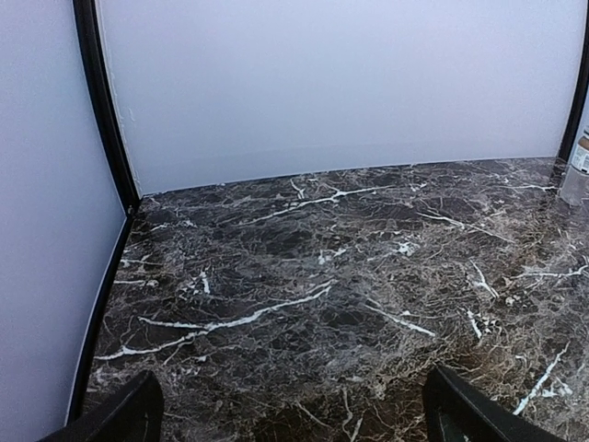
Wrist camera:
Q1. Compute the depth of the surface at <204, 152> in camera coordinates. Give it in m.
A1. 0.570 metres

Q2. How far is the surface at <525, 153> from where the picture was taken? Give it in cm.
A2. 69.8 centimetres

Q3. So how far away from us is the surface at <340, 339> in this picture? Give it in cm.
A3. 30.0 centimetres

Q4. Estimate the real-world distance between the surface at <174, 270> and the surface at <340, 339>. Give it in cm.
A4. 22.8 centimetres

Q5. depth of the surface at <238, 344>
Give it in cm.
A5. 30.0 centimetres

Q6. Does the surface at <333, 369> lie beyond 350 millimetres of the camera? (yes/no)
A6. no

